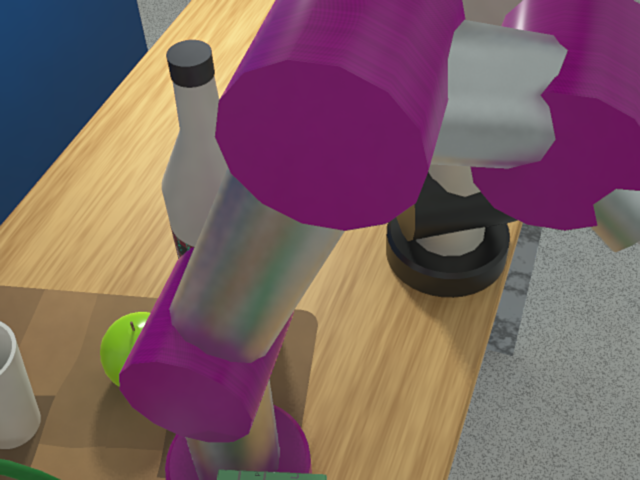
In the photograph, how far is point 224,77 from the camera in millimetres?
1033

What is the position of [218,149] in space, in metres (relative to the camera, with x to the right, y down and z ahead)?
(-0.072, -0.064, 0.597)

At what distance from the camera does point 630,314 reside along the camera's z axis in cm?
179.7

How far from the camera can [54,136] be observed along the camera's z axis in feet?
4.288

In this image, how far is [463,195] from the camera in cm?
71.6

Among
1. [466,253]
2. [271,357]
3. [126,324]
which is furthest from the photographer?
[466,253]

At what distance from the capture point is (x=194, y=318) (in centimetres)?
46.9

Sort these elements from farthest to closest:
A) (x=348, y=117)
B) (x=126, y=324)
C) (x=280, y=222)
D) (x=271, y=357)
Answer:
1. (x=126, y=324)
2. (x=271, y=357)
3. (x=280, y=222)
4. (x=348, y=117)

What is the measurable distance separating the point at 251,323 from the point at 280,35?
0.185 meters

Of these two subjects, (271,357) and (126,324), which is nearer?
(271,357)

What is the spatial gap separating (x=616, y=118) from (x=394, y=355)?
1.366 ft

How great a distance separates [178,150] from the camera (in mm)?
604

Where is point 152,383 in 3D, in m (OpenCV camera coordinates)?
(-0.099, 0.085, 0.500)

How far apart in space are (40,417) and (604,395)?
1247mm

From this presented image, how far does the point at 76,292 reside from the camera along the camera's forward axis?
812mm

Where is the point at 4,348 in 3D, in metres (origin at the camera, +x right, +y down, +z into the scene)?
(-0.253, 0.087, 0.680)

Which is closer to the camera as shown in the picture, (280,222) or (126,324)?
(280,222)

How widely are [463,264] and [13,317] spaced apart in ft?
1.384

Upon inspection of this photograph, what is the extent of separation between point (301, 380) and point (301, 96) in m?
0.462

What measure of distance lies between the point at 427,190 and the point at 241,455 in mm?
271

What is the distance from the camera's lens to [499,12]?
0.545m

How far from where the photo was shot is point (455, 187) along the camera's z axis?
0.708 meters
